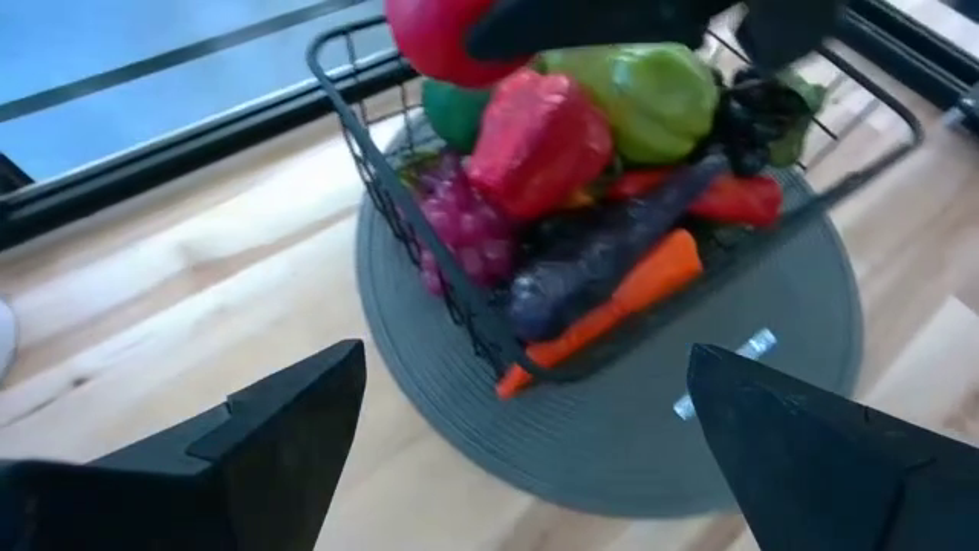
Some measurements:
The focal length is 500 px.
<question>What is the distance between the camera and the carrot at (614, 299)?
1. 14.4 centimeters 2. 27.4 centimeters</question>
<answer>2.</answer>
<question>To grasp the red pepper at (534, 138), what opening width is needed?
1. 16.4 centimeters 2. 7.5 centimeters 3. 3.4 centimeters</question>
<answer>2.</answer>
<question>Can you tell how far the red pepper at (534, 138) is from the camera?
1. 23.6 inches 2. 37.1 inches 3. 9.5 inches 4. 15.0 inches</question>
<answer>3.</answer>
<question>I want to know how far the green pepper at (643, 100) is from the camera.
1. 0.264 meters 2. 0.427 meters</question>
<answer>1.</answer>
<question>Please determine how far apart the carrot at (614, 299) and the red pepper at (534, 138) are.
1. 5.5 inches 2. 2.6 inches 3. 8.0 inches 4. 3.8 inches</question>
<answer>4.</answer>
